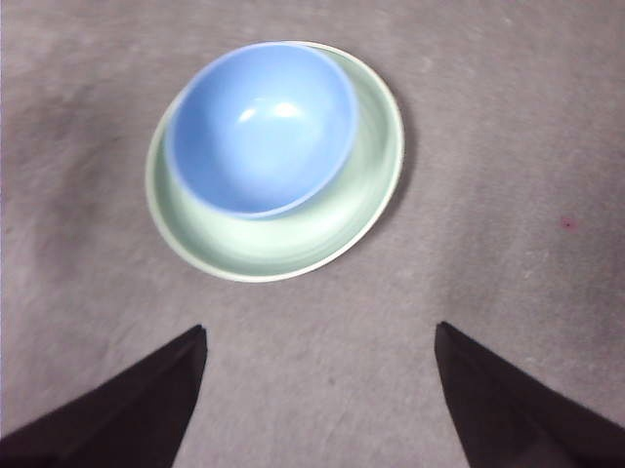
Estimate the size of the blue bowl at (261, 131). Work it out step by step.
Physical size ≈ 13.6 cm
Edges: (222, 211), (304, 46)
Size in the image = √((304 - 222)² + (211 - 46)²) = 184 px
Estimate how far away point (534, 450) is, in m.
0.076
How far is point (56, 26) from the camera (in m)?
0.456
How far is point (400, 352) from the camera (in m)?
0.298
